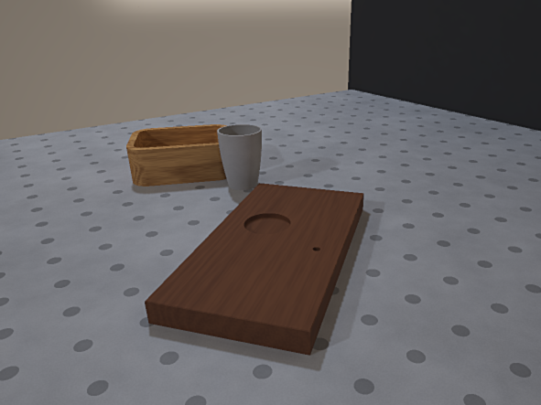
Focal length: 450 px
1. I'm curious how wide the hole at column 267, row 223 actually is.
approximately 4 centimeters
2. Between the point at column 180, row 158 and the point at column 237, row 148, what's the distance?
approximately 7 centimeters
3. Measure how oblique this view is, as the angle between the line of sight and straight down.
approximately 66°
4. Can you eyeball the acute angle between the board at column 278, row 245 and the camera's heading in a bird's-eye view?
approximately 20°
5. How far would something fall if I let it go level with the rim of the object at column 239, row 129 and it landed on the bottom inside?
approximately 6 centimeters
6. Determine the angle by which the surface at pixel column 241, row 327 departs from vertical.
approximately 0°
